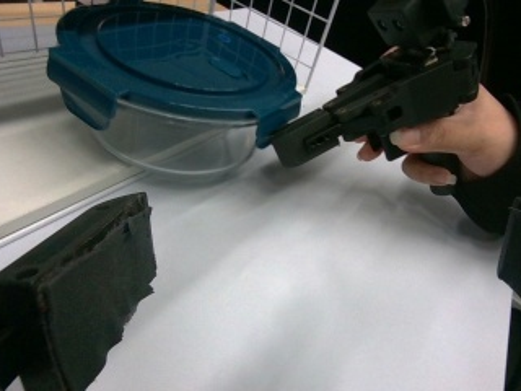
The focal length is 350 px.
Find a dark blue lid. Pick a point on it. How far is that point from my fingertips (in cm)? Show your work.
Where the fingertips would meet: at (323, 219), depth ≈ 11.4 cm
Dark blue lid: at (126, 59), depth ≈ 21.4 cm
Ahead = object depth - fingertip depth = 21.4 - 11.4 = 10.0 cm
Right of the fingertips ≈ -11.1 cm
Down from the fingertips ≈ -9.0 cm
Straight-line distance = sqrt(ahead^2 + right^2 + down^2) = sqrt(10.0^2 + (-11.1)^2 + (-9.0)^2) = 17.4 cm
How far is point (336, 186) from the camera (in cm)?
31.5
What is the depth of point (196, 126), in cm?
19.5
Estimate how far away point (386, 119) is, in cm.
21.2
